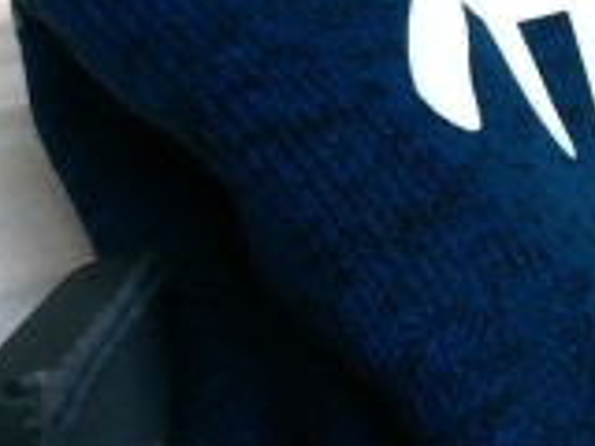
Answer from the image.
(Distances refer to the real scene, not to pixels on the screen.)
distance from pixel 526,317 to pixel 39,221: 0.076 m.
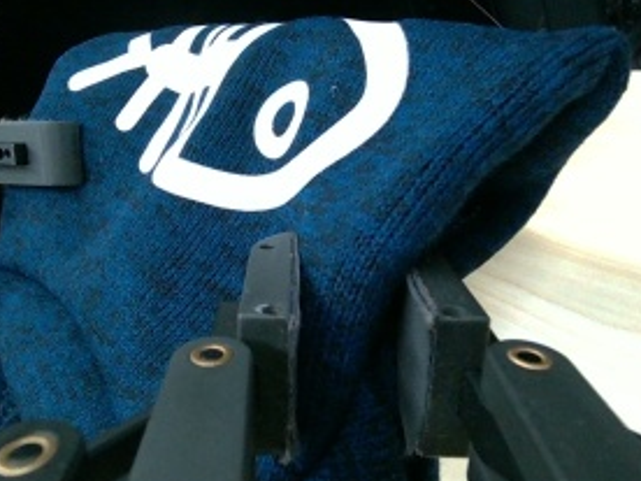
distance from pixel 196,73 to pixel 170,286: 0.079 m.
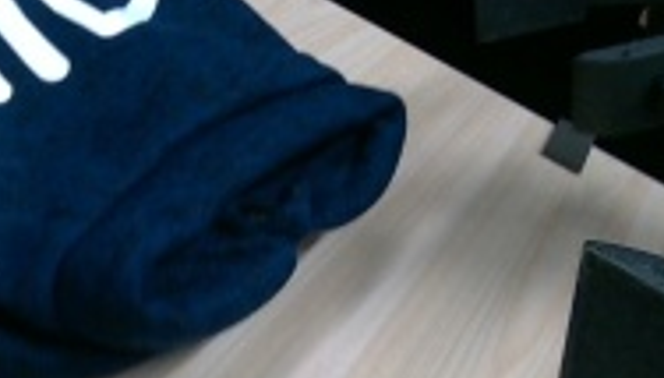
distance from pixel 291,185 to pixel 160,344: 0.089 m.
